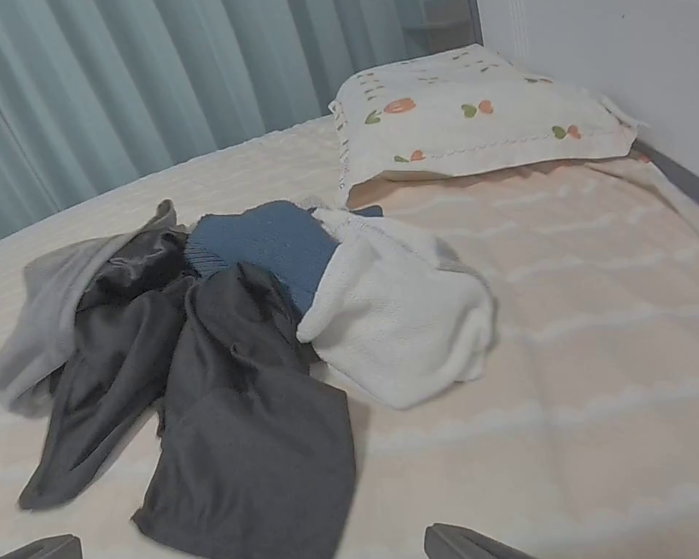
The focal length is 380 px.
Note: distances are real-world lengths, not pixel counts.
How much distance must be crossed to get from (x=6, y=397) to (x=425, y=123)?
2.064 feet

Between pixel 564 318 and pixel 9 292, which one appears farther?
pixel 9 292

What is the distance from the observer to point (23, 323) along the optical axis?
0.288 metres

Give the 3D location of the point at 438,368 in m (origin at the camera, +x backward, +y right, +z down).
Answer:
(-0.258, 0.062, 0.059)

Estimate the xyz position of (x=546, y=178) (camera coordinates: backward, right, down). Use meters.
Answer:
(-0.503, 0.266, -0.138)

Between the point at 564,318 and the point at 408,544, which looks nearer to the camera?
the point at 408,544

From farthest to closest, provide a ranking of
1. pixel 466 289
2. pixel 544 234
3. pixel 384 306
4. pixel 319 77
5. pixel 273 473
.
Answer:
pixel 319 77 > pixel 544 234 > pixel 466 289 > pixel 384 306 > pixel 273 473

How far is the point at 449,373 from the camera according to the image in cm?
25.9

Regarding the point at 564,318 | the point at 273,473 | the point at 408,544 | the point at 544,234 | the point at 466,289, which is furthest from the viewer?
the point at 544,234

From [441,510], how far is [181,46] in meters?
1.473

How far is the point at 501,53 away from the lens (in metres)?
0.869

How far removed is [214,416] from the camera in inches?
9.24

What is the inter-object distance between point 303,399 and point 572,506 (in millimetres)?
181

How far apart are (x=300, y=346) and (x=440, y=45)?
118.6 cm

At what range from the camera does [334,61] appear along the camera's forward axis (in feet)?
4.248

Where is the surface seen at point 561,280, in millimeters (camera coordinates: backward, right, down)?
(-347, 197, -5)

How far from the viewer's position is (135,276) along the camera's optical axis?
0.338m

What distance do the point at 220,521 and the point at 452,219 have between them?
0.393m

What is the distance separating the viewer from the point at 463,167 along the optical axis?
1.691 feet

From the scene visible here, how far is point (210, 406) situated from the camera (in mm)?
238

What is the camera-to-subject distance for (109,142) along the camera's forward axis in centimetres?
128.0

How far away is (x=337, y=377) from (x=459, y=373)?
0.093 metres
